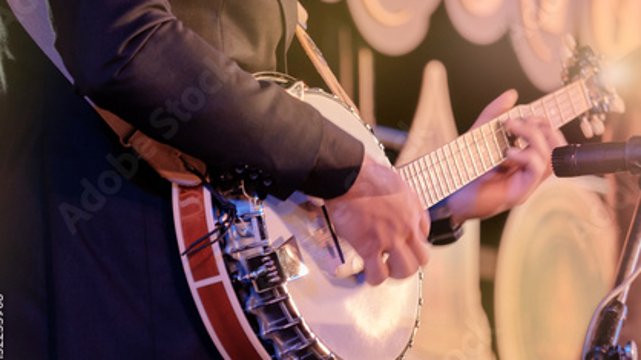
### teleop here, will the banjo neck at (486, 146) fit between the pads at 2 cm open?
No

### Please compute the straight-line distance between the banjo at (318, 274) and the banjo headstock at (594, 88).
62 cm

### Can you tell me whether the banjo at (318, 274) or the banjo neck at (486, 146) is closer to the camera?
The banjo

